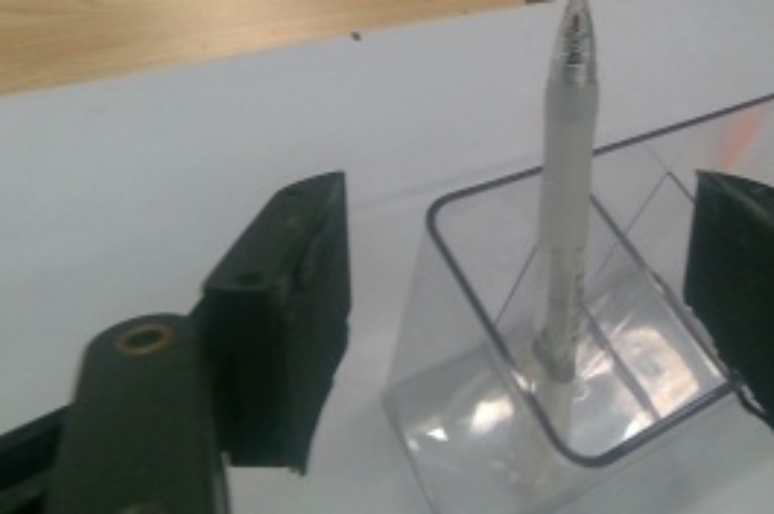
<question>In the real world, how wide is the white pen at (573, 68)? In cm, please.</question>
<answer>1.1 cm</answer>
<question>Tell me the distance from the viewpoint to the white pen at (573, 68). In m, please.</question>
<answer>0.128 m</answer>
